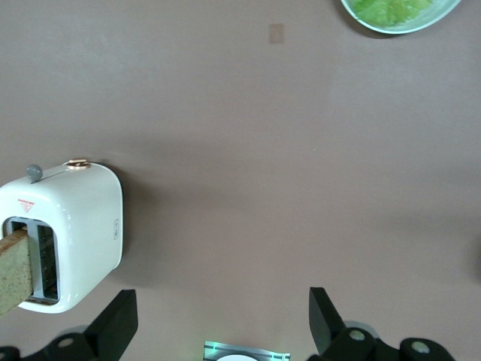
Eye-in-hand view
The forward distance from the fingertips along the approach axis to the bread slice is 251 millimeters.
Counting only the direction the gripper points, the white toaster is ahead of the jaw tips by 264 millimeters.
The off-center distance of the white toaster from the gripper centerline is 257 millimeters left.
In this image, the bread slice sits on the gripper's left.
